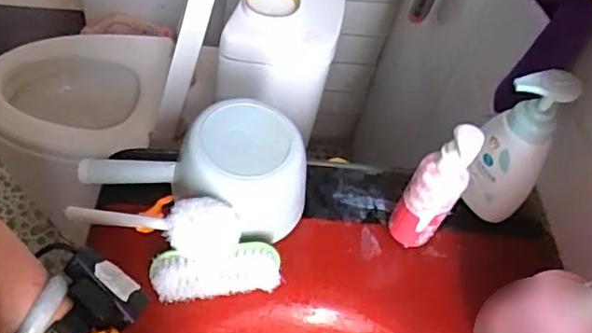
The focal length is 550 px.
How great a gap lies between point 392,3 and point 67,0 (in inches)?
63.32

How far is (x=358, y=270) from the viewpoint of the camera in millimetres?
622

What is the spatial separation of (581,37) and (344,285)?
36.1 cm

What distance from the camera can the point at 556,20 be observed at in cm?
62.2

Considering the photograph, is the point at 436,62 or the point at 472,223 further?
the point at 436,62

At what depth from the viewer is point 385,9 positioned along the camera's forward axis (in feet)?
4.35

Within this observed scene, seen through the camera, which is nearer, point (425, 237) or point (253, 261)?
point (253, 261)

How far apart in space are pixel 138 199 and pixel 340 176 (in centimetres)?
24.6

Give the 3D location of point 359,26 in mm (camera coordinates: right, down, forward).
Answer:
(151, -343, 1367)

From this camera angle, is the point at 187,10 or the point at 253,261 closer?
the point at 253,261

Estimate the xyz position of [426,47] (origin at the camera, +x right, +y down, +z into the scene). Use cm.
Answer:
(26.6, -25.0, 118.4)

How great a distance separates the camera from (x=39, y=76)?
1207 millimetres

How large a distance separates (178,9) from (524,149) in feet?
3.87

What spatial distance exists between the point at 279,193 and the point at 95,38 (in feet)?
2.83

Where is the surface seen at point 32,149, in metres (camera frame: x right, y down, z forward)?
(-0.533, -0.033, 1.051)

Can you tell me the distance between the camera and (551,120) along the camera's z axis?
22.82 inches

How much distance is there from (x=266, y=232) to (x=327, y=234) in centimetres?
7.9

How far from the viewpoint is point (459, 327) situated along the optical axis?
583mm

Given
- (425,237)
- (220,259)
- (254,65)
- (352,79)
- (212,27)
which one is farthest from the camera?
(352,79)

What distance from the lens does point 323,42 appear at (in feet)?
2.73

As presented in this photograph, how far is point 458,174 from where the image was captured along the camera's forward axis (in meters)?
0.54

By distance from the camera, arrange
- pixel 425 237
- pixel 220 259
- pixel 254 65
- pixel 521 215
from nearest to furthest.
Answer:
pixel 220 259, pixel 425 237, pixel 521 215, pixel 254 65

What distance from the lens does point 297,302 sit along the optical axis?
0.59 meters
